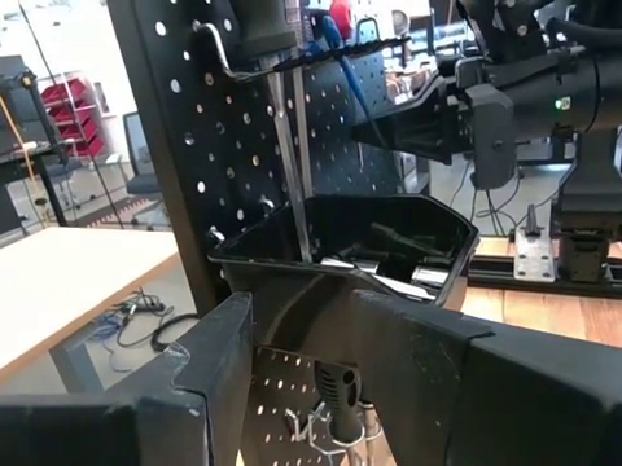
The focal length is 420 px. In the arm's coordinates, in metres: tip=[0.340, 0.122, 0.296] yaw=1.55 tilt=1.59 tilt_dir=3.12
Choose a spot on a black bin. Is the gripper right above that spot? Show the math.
Black bin: pixel (398, 232)
Going straight down, the gripper lands: below the image
Gap right in the image ≈ 0.060 m
Gap up in the image ≈ 0.141 m
Image right, in the arm's axes = (cos(yaw), sin(yaw)) = (cos(1.55), sin(1.55)) = (0.021, 1.000)
Image up, in the arm's axes = (-sin(yaw), cos(yaw)) = (-1.000, 0.021)
Move = gap right × image right + gap up × image up = 0.060 × (0.021, 1.000) + 0.141 × (-1.000, 0.021) = (-0.140, 0.063) m
Target = tip + move = (0.340, 0.122) + (-0.140, 0.063) = (0.200, 0.185) m
Distance to move = √((-0.140)² + 0.063²) = 0.154 m
Lined up (within 0.02 m)? 0.154 ≥ 0.02, so no
